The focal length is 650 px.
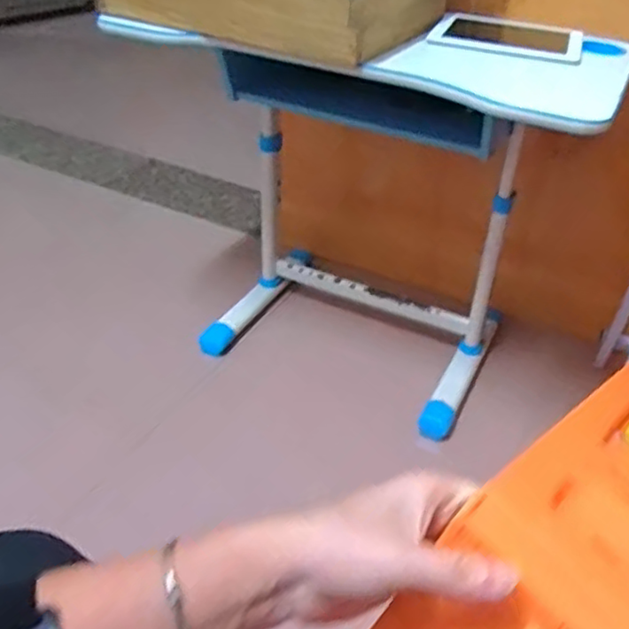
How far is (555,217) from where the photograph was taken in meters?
1.644

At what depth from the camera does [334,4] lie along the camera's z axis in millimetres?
837

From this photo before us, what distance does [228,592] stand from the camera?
0.299 metres

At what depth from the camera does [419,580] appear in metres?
0.293

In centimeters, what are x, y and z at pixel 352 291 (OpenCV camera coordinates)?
(8.4, -5.3, 143.5)

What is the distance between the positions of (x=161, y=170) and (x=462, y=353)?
1273 mm

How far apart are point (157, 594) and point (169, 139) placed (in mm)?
2012

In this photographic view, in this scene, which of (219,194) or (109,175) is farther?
(109,175)

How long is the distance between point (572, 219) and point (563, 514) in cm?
142.1

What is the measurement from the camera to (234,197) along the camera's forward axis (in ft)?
6.627

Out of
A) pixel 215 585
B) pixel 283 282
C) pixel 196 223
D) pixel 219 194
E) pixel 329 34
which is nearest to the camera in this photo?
pixel 215 585

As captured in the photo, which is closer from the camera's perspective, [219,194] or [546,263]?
[546,263]

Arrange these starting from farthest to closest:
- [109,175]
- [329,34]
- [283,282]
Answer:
1. [109,175]
2. [283,282]
3. [329,34]

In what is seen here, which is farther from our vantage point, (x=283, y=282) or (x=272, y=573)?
(x=283, y=282)

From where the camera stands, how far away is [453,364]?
4.387 feet

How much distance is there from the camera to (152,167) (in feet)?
7.108

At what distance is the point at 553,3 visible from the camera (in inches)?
44.11

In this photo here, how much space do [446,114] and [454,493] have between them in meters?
0.838

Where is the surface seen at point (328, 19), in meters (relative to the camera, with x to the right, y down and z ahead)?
(0.019, -0.400, 0.860)

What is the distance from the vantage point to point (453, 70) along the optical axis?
3.238 feet

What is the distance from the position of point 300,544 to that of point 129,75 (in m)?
2.029

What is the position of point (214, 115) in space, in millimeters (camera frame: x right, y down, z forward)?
(-303, -608, 1976)

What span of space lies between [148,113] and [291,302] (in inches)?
38.24
